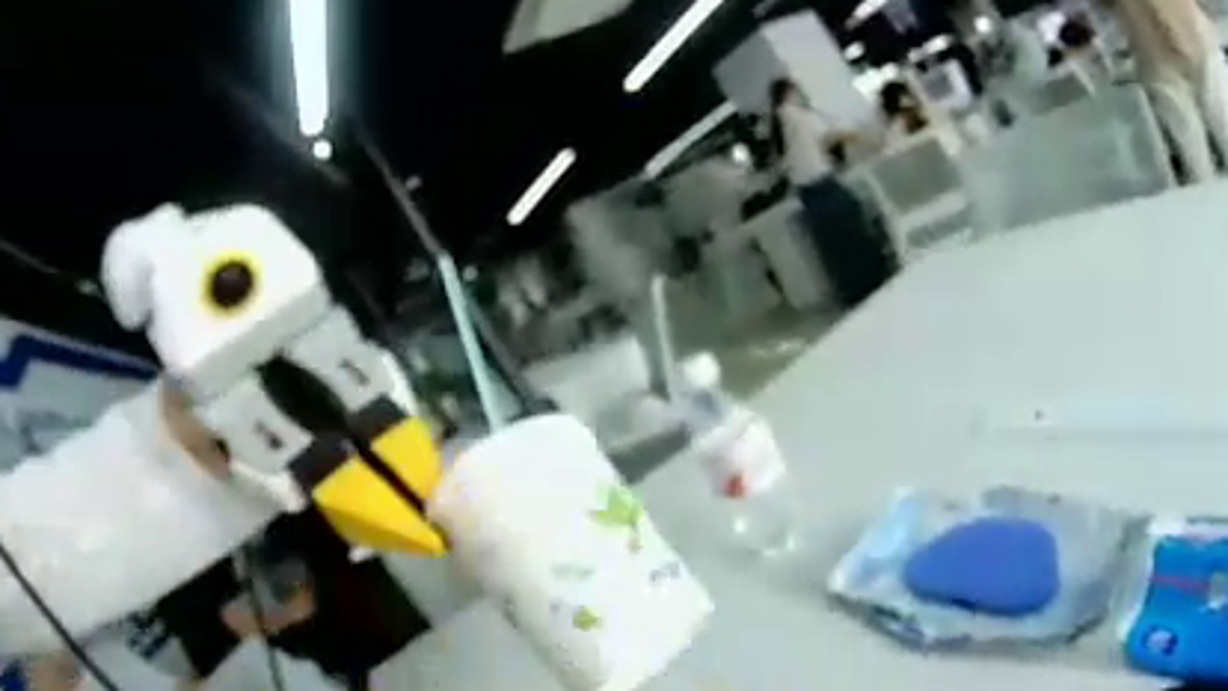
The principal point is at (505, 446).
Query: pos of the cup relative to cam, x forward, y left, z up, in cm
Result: (18.8, 0.0, -2.8)
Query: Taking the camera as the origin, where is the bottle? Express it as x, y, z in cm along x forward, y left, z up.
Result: (46.2, -15.0, -1.9)
